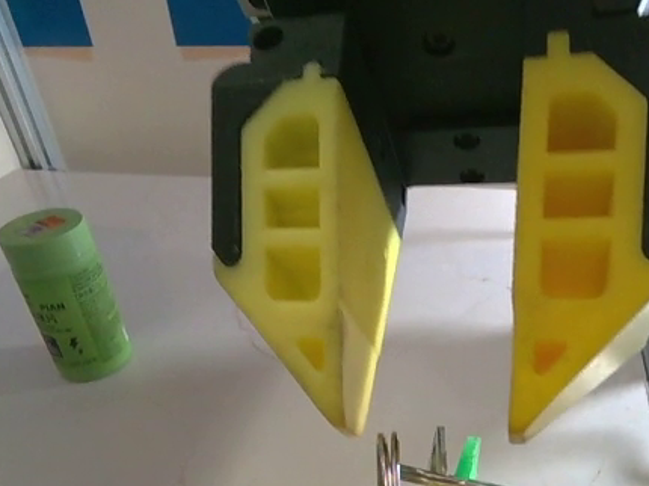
**Question:** What's the distance to the green cylinder from the camera position (cm)? Round it. Tell me briefly.
**Answer:** That's 35 centimeters.

**Question:** Before I go further, how long is the green cylinder (cm)? Round it. Tell me briefly.
**Answer:** I'd put the green cylinder at 11 centimeters.

